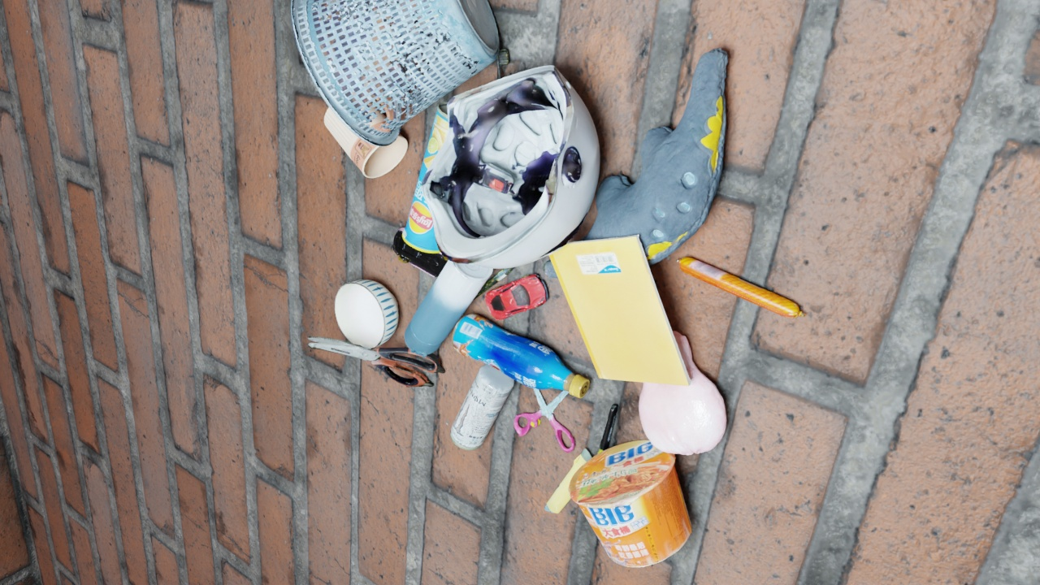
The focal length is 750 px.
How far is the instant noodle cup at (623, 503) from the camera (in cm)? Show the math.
Opposite edges: (605, 449), (672, 554)
Actual span ≈ 16.8 cm
Span in pixels = sqrt((672 - 605)^2 + (554 - 449)^2) = 125 px
Distance = focal length * actual span / span in pixels = 750 * 16.8 / 125 = 100.8 cm
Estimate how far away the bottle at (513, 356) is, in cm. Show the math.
Opposite edges: (455, 324), (588, 390)
Actual span ≈ 21.6 cm
Span in pixels = sqrt((588 - 455)^2 + (390 - 324)^2) = 148 px
Distance = focal length * actual span / span in pixels = 750 * 21.6 / 148 = 109.5 cm
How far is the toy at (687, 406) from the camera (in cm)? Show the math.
Opposite edges: (677, 332), (677, 454)
Actual span ≈ 15.9 cm
Span in pixels = 454 - 332 = 122 px
Distance = focal length * actual span / span in pixels = 750 * 15.9 / 122 = 97.7 cm
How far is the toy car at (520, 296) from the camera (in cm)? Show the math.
Opposite edges: (488, 308), (546, 285)
Actual span ≈ 9.1 cm
Span in pixels = sqrt((546 - 488)^2 + (308 - 285)^2) = 62 px
Distance = focal length * actual span / span in pixels = 750 * 9.1 / 62 = 110.1 cm
